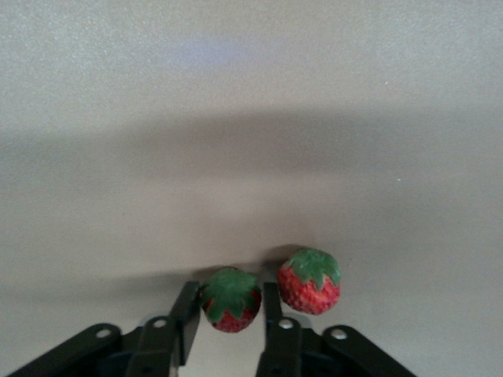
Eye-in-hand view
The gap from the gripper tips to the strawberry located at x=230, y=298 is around 21 millimetres.
